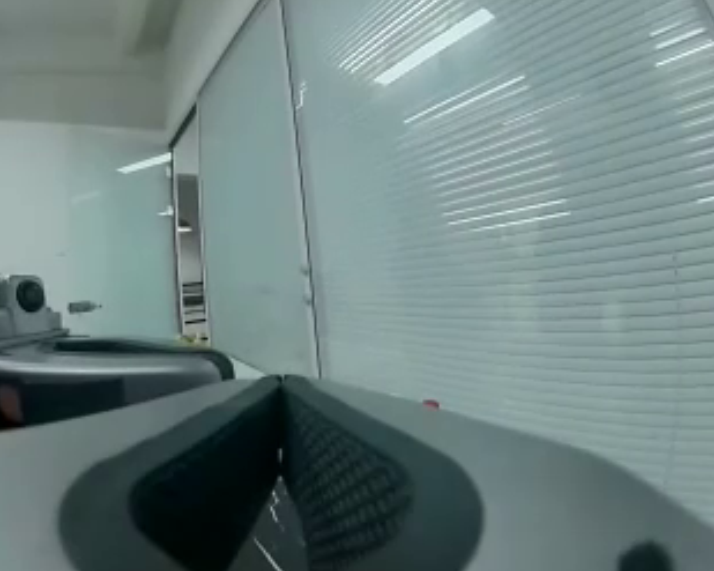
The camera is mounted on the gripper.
Q1. Tell me which of the spot at pixel <91, 218> and the spot at pixel <179, 232> sits nearer to the lens.
A1. the spot at pixel <91, 218>

Q2. Tell me which of the spot at pixel <56, 216> and the spot at pixel <299, 123> sits nearer to the lens.
A2. the spot at pixel <299, 123>

Q3. Tell me which of the spot at pixel <190, 253> and the spot at pixel <456, 202> sits nearer to the lens.
A3. the spot at pixel <456, 202>

Q4. Give me the range from the camera to the spot at pixel <95, 204>.
A4. approx. 2.27 m

